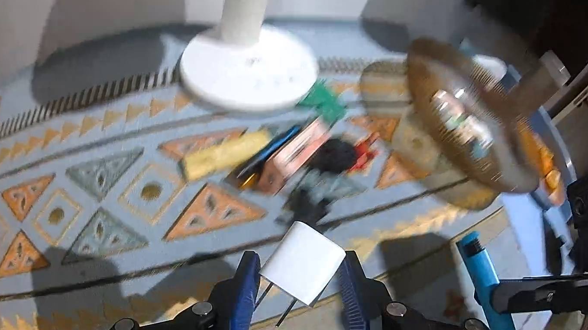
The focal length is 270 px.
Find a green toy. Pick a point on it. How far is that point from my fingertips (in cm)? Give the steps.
Where the fingertips would meet: pixel (296, 259), depth ≈ 13.1 cm
Green toy: pixel (322, 103), depth ≈ 27.5 cm
Ahead = object depth - fingertip depth = 27.5 - 13.1 = 14.4 cm
Right of the fingertips ≈ 2.8 cm
Down from the fingertips ≈ -12.8 cm
Distance = √(ahead² + right² + down²) = √(14.4² + 2.8² + (-12.8)²) = 19.5 cm
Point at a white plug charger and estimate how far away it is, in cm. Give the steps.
Position in the image: (303, 269)
Edge pixels: (268, 258), (320, 294)
Size in pixels = √((320 - 268)² + (294 - 258)²) = 63 px
Actual size ≈ 2.5 cm
Distance from the camera = focal length × actual size / size in pixels = 270 × 2.5 / 63 = 10.7 cm
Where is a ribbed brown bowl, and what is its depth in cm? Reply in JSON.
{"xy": [465, 131], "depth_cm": 32.3}
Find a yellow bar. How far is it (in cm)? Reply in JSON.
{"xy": [225, 157], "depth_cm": 21.8}
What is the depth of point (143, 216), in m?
0.189
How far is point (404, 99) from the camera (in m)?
0.343
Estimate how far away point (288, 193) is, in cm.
23.2
